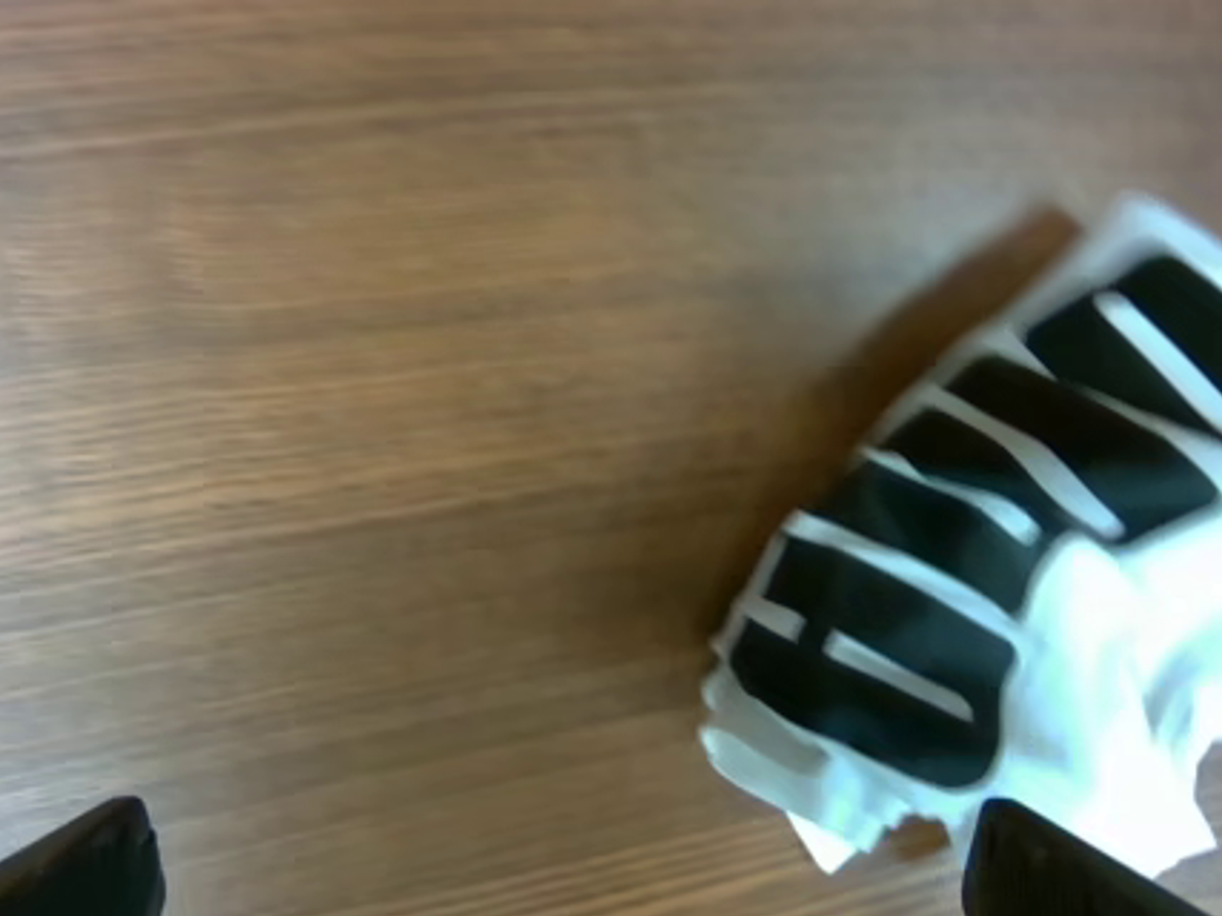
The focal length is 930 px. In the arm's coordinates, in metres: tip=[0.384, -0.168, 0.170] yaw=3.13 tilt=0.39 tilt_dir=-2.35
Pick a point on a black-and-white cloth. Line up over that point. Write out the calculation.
Black-and-white cloth: pixel (1131, 562)
Where the gripper would land: (395, 524)
Gap right in the image ≈ 0.202 m
Gap up in the image ≈ -0.009 m
Image right, in the arm's axes = (cos(yaw), sin(yaw)) = (cos(3.13), sin(3.13)) = (-1.000, 0.012)
Image up, in the arm's axes = (-sin(yaw), cos(yaw)) = (-0.012, -1.000)
Move = gap right × image right + gap up × image up = 0.202 × (-1.000, 0.012) + (-0.009) × (-0.012, -1.000) = (-0.202, 0.011) m
New position = tip + move = (0.384, -0.168) + (-0.202, 0.011) = (0.182, -0.157) m
Length of the move = √((-0.202)² + 0.011²) = 0.202 m
Lined up to begin with (within 0.02 m)? 0.202 ≥ 0.02, so no
